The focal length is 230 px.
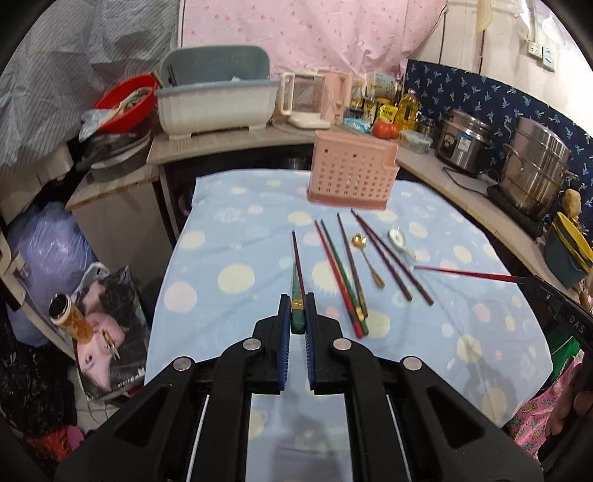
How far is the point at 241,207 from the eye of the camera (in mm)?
445

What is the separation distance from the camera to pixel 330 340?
77 millimetres

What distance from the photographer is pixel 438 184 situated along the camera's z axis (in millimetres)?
614

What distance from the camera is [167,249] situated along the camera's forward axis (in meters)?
0.748

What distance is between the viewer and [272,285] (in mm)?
307

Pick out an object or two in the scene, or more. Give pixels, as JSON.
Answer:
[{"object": "green chopstick", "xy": [297, 297]}]

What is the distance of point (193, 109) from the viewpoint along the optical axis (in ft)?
1.787

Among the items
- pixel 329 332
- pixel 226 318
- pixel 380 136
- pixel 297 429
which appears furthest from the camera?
pixel 380 136

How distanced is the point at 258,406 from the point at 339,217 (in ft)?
1.207

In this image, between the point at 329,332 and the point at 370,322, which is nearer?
the point at 329,332

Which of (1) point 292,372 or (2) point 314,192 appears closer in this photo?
(1) point 292,372

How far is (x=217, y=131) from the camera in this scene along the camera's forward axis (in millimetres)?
680

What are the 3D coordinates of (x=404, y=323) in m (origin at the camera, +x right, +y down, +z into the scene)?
(0.147, 0.113, 0.275)

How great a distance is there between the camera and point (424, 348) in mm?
244

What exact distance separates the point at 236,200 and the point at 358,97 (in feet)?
3.428

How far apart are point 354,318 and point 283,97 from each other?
0.779 meters

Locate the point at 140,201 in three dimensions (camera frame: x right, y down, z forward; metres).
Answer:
(-0.492, -0.124, 0.588)

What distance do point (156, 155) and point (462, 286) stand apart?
2.543ft
